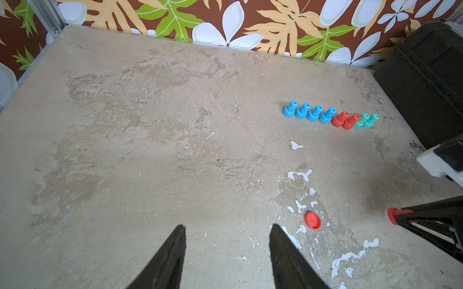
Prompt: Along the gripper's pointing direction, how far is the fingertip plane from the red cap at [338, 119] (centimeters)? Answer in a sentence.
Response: The axial distance from the jaws to the red cap at [338, 119] is 33.3 centimeters.

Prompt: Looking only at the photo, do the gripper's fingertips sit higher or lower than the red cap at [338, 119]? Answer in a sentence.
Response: The gripper's fingertips are lower in the photo.

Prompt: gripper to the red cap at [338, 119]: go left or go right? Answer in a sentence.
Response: With respect to the fingers, the red cap at [338, 119] is located on the right.

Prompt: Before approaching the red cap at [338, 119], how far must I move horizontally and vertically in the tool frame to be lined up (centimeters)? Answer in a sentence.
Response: The alignment correction needed for the red cap at [338, 119] in the gripper frame is 28.0 centimeters right and 5.2 centimeters down.

